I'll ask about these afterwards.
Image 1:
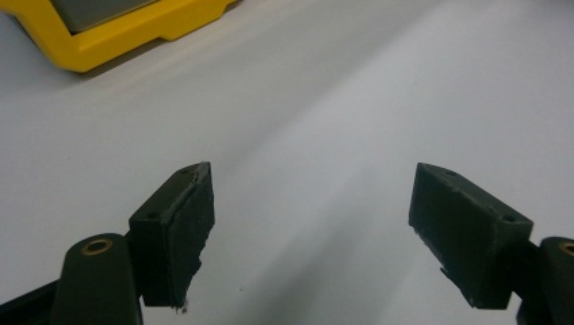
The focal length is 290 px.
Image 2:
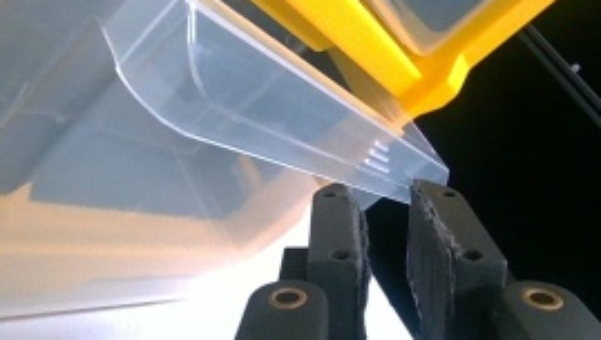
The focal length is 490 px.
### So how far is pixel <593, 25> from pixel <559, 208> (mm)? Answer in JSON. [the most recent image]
{"answer_mm": 451}

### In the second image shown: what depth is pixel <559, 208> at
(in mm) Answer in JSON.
{"answer_mm": 1129}

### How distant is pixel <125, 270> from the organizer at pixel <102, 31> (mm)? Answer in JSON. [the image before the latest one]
{"answer_mm": 196}

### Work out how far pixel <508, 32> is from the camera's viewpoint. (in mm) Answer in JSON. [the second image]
{"answer_mm": 166}

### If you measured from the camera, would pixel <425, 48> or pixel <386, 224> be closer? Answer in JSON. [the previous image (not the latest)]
{"answer": "pixel <386, 224>"}

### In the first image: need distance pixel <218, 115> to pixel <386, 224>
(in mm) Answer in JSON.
{"answer_mm": 125}

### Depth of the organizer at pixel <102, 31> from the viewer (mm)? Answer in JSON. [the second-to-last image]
{"answer_mm": 193}

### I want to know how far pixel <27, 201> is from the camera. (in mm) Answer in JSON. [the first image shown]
{"answer_mm": 157}

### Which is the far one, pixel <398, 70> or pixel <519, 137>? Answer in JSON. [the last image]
{"answer": "pixel <519, 137>"}

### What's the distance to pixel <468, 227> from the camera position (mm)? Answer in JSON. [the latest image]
{"answer_mm": 85}

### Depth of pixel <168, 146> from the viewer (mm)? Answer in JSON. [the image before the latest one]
{"answer_mm": 181}

